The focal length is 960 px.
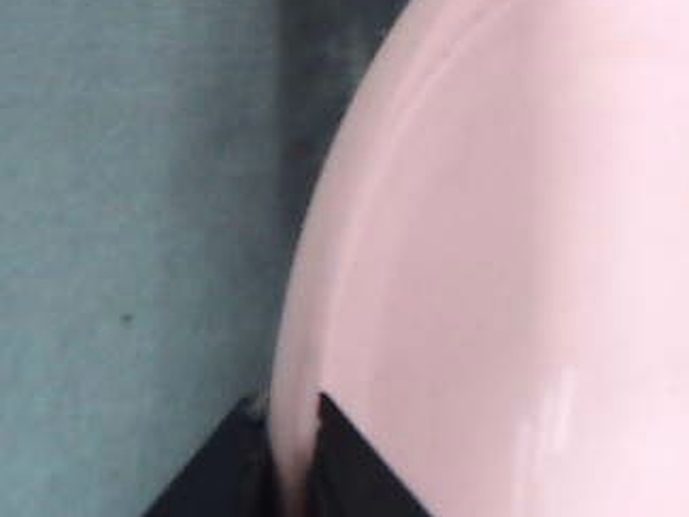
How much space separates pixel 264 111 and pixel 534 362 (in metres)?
0.252

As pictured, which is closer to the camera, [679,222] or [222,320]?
[679,222]

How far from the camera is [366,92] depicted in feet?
0.445

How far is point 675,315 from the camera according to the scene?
0.687 feet

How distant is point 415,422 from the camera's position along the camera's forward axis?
171 mm

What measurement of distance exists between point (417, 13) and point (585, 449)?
0.099 meters

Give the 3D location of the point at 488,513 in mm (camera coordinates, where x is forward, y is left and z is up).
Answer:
(181, -26, -46)

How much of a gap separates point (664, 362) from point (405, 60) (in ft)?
0.336

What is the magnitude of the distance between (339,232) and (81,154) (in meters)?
0.302

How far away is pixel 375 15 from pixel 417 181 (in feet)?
0.907

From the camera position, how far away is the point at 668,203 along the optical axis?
20.7cm

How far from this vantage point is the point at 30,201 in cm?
40.2

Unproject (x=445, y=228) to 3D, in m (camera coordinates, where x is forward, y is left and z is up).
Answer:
(0.174, -0.018, 0.005)

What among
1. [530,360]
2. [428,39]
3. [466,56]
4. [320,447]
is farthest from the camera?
[530,360]

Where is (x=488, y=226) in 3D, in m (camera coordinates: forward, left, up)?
(0.181, -0.027, 0.006)

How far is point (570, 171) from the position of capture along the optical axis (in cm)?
19.2

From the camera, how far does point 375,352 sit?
0.165m

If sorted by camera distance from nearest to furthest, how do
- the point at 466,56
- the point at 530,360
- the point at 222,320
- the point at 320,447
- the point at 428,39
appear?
1. the point at 320,447
2. the point at 428,39
3. the point at 466,56
4. the point at 530,360
5. the point at 222,320

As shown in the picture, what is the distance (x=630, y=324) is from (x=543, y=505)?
4.1cm

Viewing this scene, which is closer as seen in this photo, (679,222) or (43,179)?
(679,222)

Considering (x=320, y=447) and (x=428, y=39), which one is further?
(x=428, y=39)

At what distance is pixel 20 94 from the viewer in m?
0.408

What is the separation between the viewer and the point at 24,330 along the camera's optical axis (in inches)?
15.58
